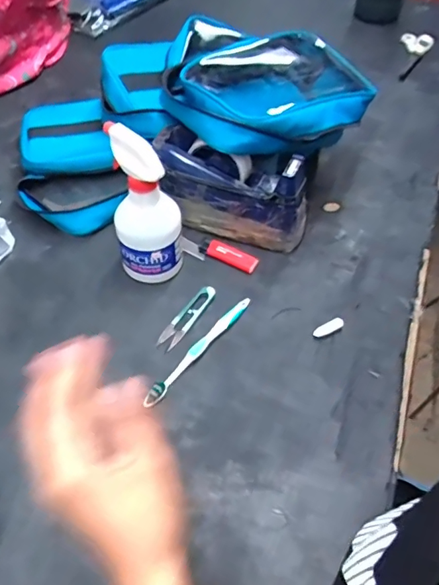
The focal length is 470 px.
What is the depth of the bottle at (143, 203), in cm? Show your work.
Edges: (135, 132), (152, 284)
True span parallel to the image plane ≈ 17.8 cm
Span in the image = √((152 − 135)² + (284 − 132)²) = 153 px
Depth = focal length × true span / span in the image = 470 × 17.8 / 153 = 54.7 cm
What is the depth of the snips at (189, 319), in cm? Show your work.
Edges: (209, 286), (157, 346)
True span parallel to the image plane ≈ 9.6 cm
Span in the image = √((209 − 157)² + (346 − 286)²) = 79 px
Depth = focal length × true span / span in the image = 470 × 9.6 / 79 = 57.1 cm
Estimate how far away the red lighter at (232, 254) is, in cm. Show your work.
Edges: (201, 243), (256, 267)
True span parallel to the image plane ≈ 8.0 cm
Span in the image = √((256 − 201)² + (267 − 243)²) = 60 px
Depth = focal length × true span / span in the image = 470 × 8.0 / 60 = 62.7 cm
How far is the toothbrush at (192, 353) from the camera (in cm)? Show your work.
Edges: (247, 298), (144, 406)
True span parallel to the image plane ≈ 17.2 cm
Span in the image = √((247 − 144)² + (406 − 298)²) = 149 px
Depth = focal length × true span / span in the image = 470 × 17.2 / 149 = 54.3 cm
